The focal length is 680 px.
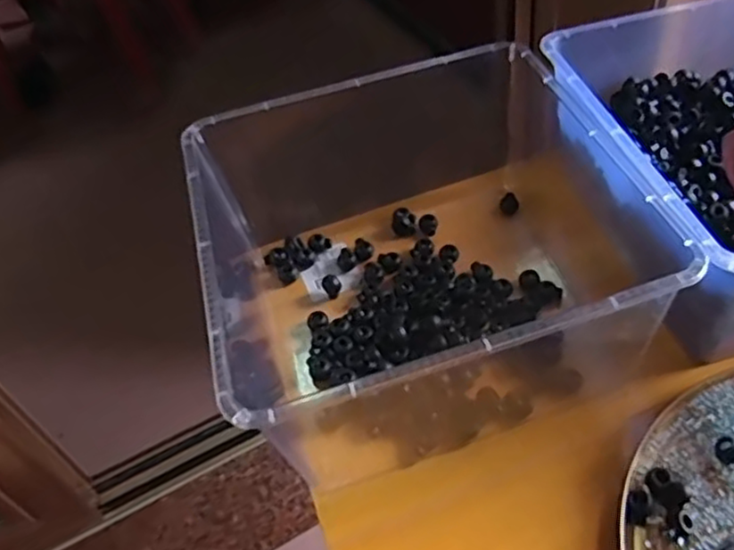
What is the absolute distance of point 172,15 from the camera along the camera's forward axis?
1.91m

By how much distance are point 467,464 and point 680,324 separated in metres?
0.20

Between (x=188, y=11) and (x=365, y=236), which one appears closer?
(x=365, y=236)

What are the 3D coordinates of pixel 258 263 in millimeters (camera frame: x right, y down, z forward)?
(-96, -11, 633)

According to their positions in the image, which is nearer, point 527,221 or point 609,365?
point 609,365

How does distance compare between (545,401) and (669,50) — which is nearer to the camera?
(545,401)

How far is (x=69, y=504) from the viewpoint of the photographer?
0.98 metres

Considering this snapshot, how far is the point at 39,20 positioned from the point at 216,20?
56.5 centimetres

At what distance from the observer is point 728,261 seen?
389 mm

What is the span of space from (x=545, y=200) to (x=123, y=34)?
1474 mm

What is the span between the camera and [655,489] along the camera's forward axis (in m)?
0.44

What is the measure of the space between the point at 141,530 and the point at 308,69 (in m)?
0.97

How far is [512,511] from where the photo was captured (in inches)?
17.84

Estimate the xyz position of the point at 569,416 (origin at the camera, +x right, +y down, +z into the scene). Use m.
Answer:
(0.149, 0.103, 0.488)

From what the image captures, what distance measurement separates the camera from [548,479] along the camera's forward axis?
463 millimetres

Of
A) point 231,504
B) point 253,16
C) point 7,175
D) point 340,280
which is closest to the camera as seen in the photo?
point 340,280

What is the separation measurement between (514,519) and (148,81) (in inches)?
63.46

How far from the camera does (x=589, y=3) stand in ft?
2.40

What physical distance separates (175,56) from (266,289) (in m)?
1.44

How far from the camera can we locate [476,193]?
663 millimetres

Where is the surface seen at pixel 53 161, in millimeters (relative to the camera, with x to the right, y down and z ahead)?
(-713, -264, 1641)

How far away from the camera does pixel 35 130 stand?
1682mm

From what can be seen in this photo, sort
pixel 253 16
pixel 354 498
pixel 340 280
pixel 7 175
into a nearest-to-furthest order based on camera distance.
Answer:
pixel 354 498
pixel 340 280
pixel 7 175
pixel 253 16
